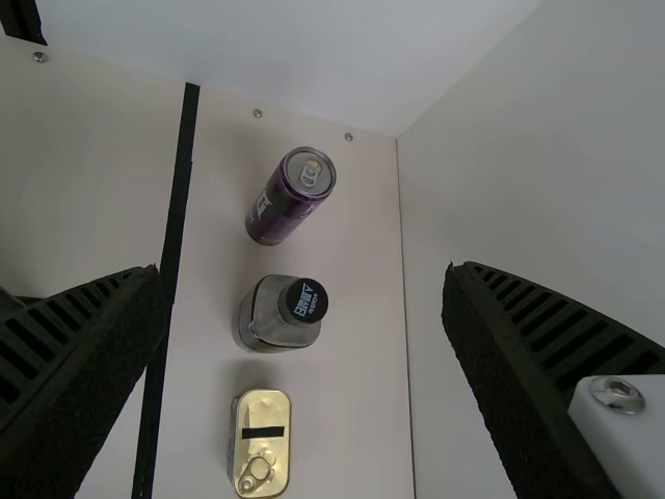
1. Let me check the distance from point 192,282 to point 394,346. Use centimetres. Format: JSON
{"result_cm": 27.2}
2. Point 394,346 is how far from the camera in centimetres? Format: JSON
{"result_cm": 54.7}
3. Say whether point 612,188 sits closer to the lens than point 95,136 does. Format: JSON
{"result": true}
